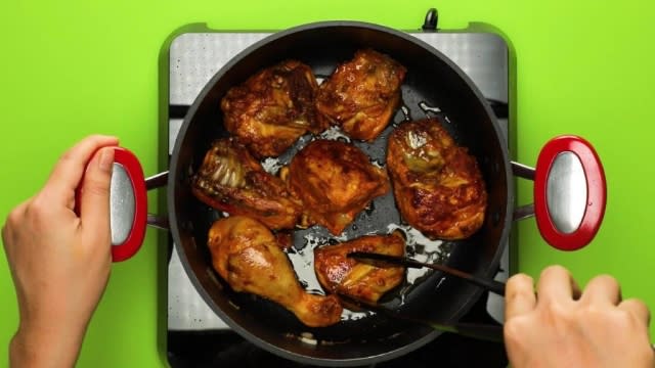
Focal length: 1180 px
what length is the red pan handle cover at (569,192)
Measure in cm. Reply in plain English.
The longest measurement of the red pan handle cover at (569,192) is around 9 cm.
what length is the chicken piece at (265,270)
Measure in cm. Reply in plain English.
The longest measurement of the chicken piece at (265,270) is around 13 cm.
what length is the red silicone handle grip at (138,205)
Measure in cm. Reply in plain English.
The longest measurement of the red silicone handle grip at (138,205) is around 8 cm.
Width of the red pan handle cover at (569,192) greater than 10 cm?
nope
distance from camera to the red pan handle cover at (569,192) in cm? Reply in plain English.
The red pan handle cover at (569,192) is at a depth of 94 cm.
